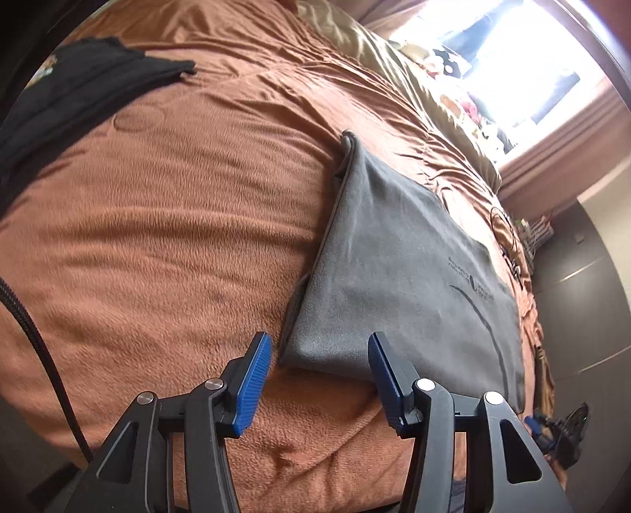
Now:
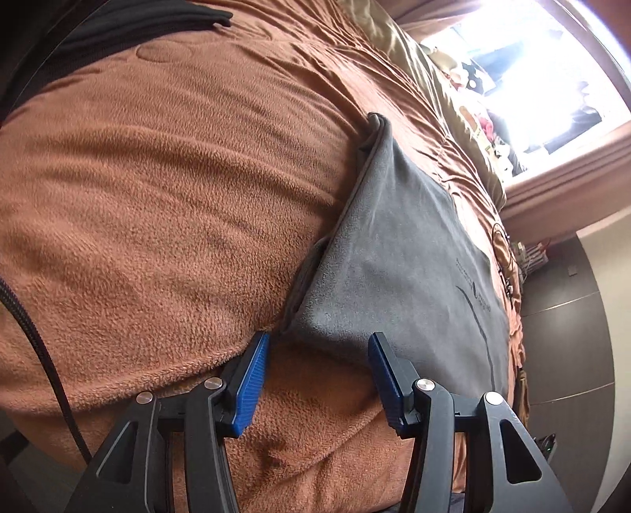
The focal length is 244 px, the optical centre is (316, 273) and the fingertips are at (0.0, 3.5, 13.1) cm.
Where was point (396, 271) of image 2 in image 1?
[379, 289]
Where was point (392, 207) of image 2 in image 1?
[372, 226]
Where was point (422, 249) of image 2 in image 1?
[407, 260]
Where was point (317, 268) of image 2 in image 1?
[301, 304]
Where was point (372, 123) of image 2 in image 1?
[344, 146]
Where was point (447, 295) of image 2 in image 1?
[437, 298]
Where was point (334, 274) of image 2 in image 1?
[315, 307]
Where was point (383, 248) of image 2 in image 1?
[364, 270]
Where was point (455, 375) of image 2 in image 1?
[454, 374]
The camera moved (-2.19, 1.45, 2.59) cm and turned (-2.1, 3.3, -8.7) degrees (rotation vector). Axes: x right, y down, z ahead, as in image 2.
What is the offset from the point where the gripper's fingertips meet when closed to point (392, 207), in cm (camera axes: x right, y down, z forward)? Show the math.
Same point in image 1: (372, 226)
Lens distortion: too large to triangulate
Estimated depth: about 21.0 cm
Right of the camera: about 7.0 cm
Down from the camera: about -6.1 cm
From the fingertips = (right, down, depth) - fingertips = (7.0, -6.1, 21.0) - (0.0, 3.5, 13.1) = (7.0, -9.6, 7.9) cm
Is that point where the fingertips would close? no
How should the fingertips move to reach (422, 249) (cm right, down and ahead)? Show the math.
Same point in image 1: (407, 260)
Lens distortion: too large to triangulate
Estimated depth: about 22.6 cm
Right of the camera: about 10.6 cm
Down from the camera: about -2.4 cm
From the fingertips = (right, down, depth) - fingertips = (10.6, -2.4, 22.6) - (0.0, 3.5, 13.1) = (10.6, -5.9, 9.5) cm
Is that point where the fingertips would close? no
